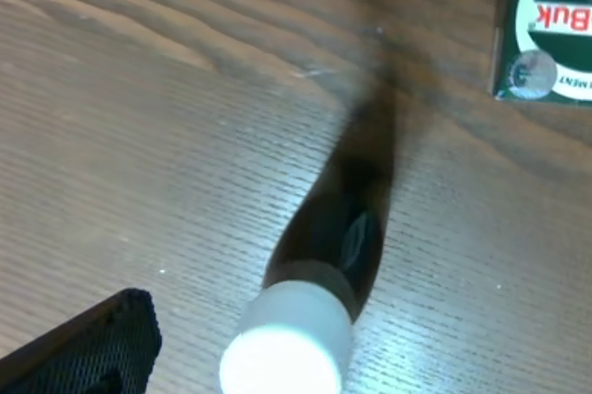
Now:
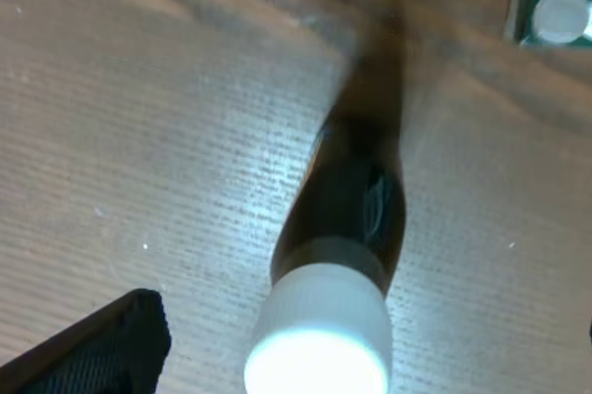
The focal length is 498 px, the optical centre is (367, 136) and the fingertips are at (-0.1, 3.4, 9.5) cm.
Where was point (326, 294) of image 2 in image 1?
[295, 305]
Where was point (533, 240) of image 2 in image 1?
[520, 283]
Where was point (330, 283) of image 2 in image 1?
[300, 297]
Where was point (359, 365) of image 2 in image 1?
[318, 368]
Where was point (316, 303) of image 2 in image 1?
[286, 312]
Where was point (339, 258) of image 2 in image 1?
[313, 278]
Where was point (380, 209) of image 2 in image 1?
[360, 242]
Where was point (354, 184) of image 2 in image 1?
[338, 216]
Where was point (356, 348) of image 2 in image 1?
[316, 352]
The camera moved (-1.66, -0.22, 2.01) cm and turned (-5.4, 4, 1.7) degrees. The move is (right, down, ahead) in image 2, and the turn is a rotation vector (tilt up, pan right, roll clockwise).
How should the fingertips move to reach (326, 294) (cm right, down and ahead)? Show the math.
In image 1: (295, 305)
Lens distortion: small
Without the rotation = (295, 305) rotated by (5.4, -4, -1.7) degrees = (266, 258)
Disparity in x = 266 − 326 = -60 px
Pixels from centre = 266 − 367 = -101 px
Depth = (focal length × move right − pixels from centre × move ahead) / disparity = (498 × (-1.66) − (-101) × 2.01) / (-60) = (-826.68 − (-203.01)) / (-60) = -623.67 / (-60) = 10.4 cm
Right of the camera = (x − centre x) × depth / focal length = (326 − 367) × 10.4 / 498 = -0.9 cm
Down from the camera = (y − centre y) × depth / focal length = (294 − 136) × 10.4 / 498 = 3.3 cm
From the fingertips = (right, down, depth) − fingertips = (-0.9, 3.3, 10.4) − (-0.1, 3.4, 9.5) = (-0.8, -0.1, 0.9) cm
Would closing now pinch that exact spot? maybe
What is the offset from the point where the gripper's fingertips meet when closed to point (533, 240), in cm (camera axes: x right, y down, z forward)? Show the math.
In image 1: (520, 283)
Lens distortion: small
Without the rotation = (520, 283) rotated by (5.4, -4, -1.7) degrees = (483, 227)
Disparity in x = 483 − 533 = -50 px
Pixels from centre = 483 − 367 = 116 px
Depth = (focal length × move right − pixels from centre × move ahead) / disparity = (498 × (-1.66) − 116 × 2.01) / (-50) = (-826.68 − 233.16) / (-50) = -1059.84 / (-50) = 21.2 cm
Right of the camera = (x − centre x) × depth / focal length = (533 − 367) × 21.2 / 498 = 7.1 cm
Down from the camera = (y − centre y) × depth / focal length = (240 − 136) × 21.2 / 498 = 4.4 cm
From the fingertips = (right, down, depth) − fingertips = (7.1, 4.4, 21.2) − (-0.1, 3.4, 9.5) = (7.2, 1.0, 11.7) cm
Would closing now pinch that exact spot? no
